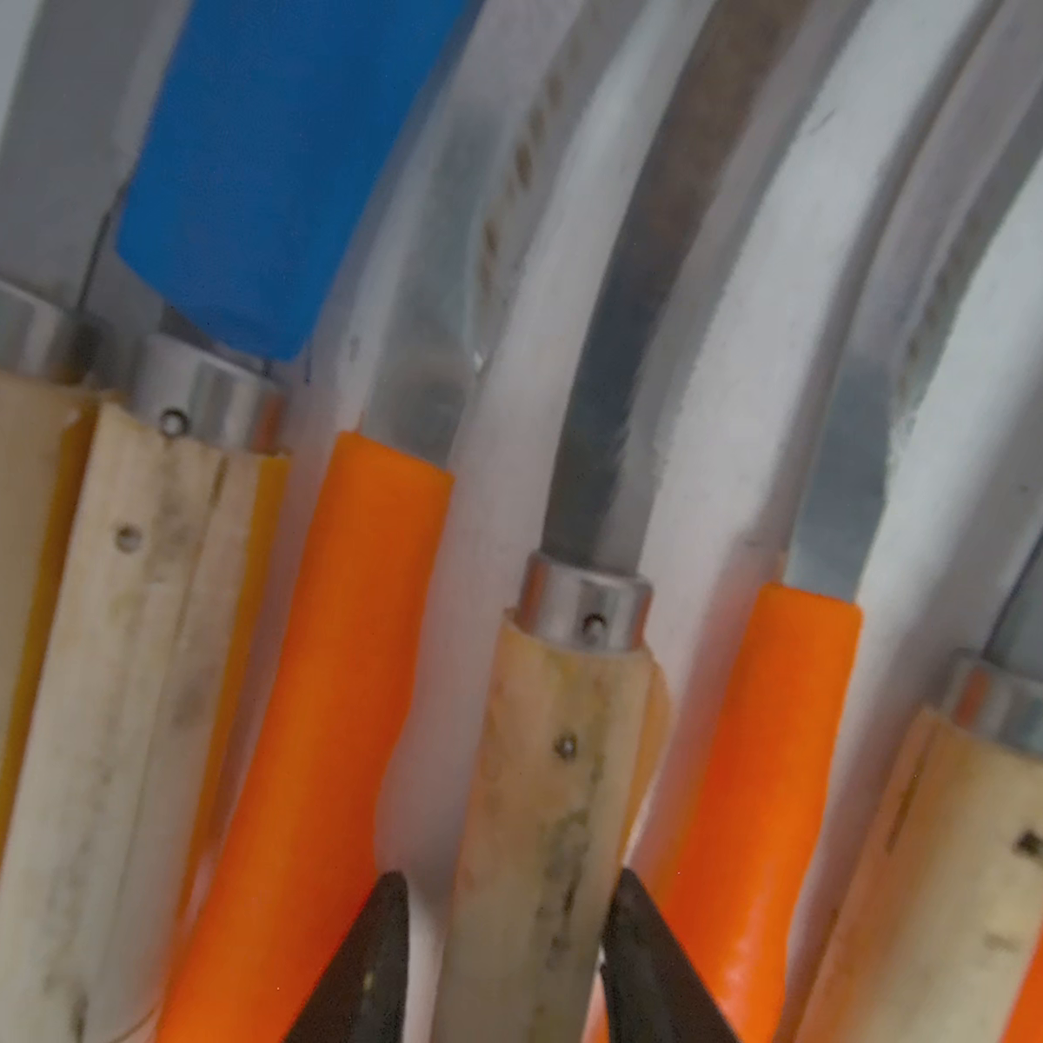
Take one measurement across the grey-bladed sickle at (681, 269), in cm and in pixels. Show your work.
Physical size ≈ 1.5 cm
Edges: (616, 243), (723, 286)
Size in pixels = √((723 - 616)² + (286 - 243)²) = 115 px
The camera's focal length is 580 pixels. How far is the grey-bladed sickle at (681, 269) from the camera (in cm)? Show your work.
Depth = focal length · physical size / size in pixels = 580 · 1.5 / 115 = 7.6 cm
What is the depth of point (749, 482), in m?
0.08
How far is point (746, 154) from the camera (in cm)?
7.0
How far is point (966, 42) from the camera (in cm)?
7.3
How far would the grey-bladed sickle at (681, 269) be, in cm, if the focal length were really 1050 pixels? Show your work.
Depth = focal length · physical size / size in pixels = 1050 · 1.5 / 115 = 13.7 cm
